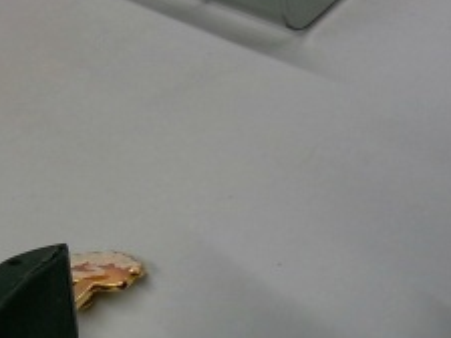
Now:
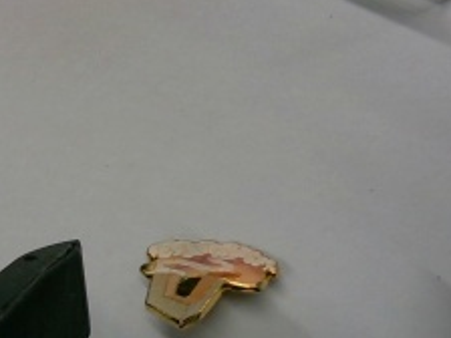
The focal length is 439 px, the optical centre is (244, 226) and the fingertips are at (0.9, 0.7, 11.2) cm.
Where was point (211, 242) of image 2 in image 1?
[92, 253]
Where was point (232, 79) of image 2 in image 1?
[124, 114]
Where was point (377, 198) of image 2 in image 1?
[234, 203]
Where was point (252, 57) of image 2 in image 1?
[142, 94]
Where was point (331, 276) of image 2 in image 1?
[191, 272]
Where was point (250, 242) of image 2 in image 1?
[125, 249]
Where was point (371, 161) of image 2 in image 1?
[232, 173]
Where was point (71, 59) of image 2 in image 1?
out of view
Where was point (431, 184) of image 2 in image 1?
[280, 186]
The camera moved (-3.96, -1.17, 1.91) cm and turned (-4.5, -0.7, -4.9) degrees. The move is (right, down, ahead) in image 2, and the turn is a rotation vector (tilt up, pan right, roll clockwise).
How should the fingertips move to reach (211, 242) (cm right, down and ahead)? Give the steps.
In image 1: (92, 253)
Lens distortion: small
Corrected for the turn = (92, 253) rotated by (4.5, 0.7, 4.9) degrees = (98, 206)
Parallax in x = 98 - 211 = -113 px
Pixels from centre = 98 - 244 = -146 px
Depth = (focal length · move right - pixels from centre · move ahead) / parallax = (439 · (-3.96) - (-146) · 1.91) / (-113) = (-1738.44 - (-278.86)) / (-113) = -1459.58 / (-113) = 12.9 cm
Right of the camera = (x - centre x) · depth / focal length = (211 - 244) · 12.9 / 439 = -1.0 cm
Down from the camera = (y - centre y) · depth / focal length = (242 - 226) · 12.9 / 439 = 0.5 cm
Offset = (right, down, depth) - fingertips = (-1.0, 0.5, 12.9) - (0.9, 0.7, 11.2) = (-1.9, -0.2, 1.7) cm
Between the fingers? no
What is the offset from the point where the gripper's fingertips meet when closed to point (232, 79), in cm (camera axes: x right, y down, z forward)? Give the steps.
In image 1: (124, 114)
Lens distortion: small
Corrected for the turn = (124, 114) rotated by (4.5, 0.7, 4.9) degrees = (139, 67)
Parallax in x = 139 - 232 = -93 px
Pixels from centre = 139 - 244 = -105 px
Depth = (focal length · move right - pixels from centre · move ahead) / parallax = (439 · (-3.96) - (-105) · 1.91) / (-93) = (-1738.44 - (-200.55)) / (-93) = -1537.89 / (-93) = 16.5 cm
Right of the camera = (x - centre x) · depth / focal length = (232 - 244) · 16.5 / 439 = -0.5 cm
Down from the camera = (y - centre y) · depth / focal length = (79 - 226) · 16.5 / 439 = -5.5 cm
Offset = (right, down, depth) - fingertips = (-0.5, -5.5, 16.5) - (0.9, 0.7, 11.2) = (-1.4, -6.2, 5.3) cm
Between the fingers? no
